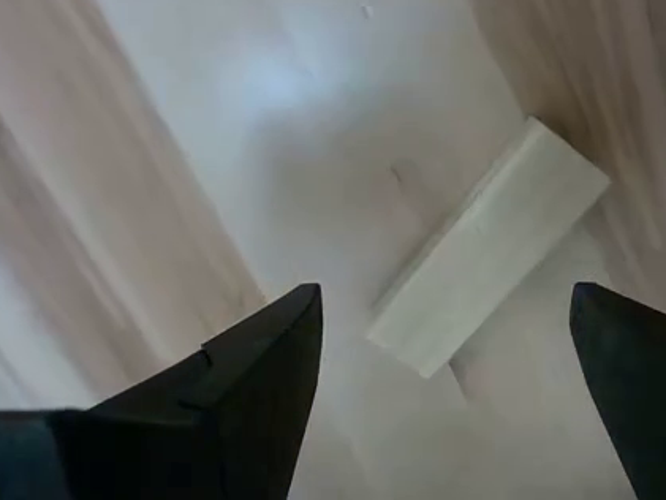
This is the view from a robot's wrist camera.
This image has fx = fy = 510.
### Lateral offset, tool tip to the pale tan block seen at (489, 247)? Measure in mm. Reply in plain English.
Centering the tool tip on the pale tan block seen at (489, 247) calls for a sideways translation of 15 millimeters to the right.

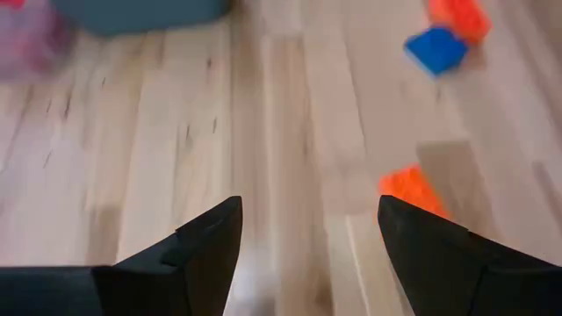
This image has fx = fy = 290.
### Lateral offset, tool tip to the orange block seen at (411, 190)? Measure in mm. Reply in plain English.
Centering the tool tip on the orange block seen at (411, 190) calls for a sideways translation of 88 millimeters to the right.

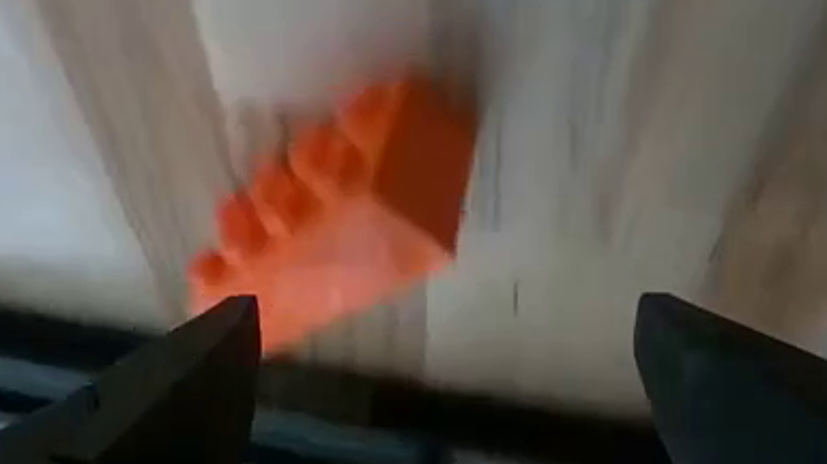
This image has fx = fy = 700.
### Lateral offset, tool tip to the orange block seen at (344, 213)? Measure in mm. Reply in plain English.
Centering the tool tip on the orange block seen at (344, 213) calls for a sideways translation of 17 millimeters to the left.

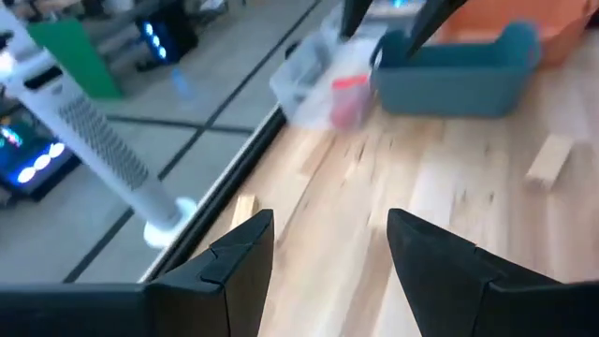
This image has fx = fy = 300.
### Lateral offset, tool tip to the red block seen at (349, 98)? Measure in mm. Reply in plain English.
Centering the tool tip on the red block seen at (349, 98) calls for a sideways translation of 55 millimeters to the right.

